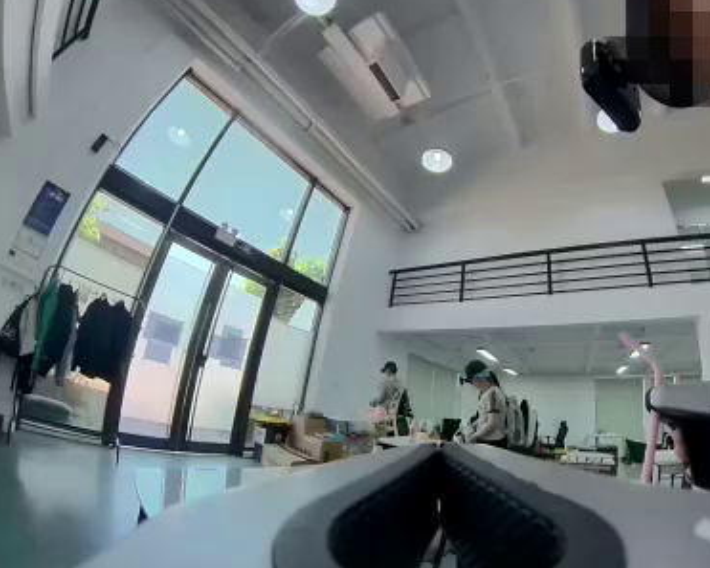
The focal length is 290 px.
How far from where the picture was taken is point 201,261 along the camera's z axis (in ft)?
11.743

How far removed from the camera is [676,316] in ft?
7.362

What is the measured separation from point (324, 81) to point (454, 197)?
3279 mm

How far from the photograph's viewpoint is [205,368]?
3458 mm

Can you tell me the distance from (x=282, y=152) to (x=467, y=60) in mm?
3196

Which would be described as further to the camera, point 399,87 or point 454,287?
point 454,287

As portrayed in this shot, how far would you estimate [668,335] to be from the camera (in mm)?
3034

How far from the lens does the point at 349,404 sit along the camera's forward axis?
185.90 inches

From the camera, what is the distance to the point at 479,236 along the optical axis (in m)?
4.911

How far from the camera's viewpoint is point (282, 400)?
4.188 meters

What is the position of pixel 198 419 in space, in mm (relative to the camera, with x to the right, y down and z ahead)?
(-1970, 1575, 3286)

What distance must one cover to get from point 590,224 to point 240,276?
5286 millimetres

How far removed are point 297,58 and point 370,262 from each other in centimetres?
368.1

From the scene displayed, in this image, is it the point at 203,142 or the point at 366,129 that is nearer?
the point at 203,142

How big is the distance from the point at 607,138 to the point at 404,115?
12.582 ft

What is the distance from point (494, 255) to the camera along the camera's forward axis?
4.544m

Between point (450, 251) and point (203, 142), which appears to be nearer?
point (203, 142)

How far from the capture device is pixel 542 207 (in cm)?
424.6

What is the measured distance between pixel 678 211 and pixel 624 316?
9.771ft

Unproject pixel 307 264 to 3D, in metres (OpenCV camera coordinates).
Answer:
(-0.775, -0.310, 4.823)

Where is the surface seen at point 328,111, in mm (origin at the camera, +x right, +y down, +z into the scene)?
(-567, -2909, 4700)
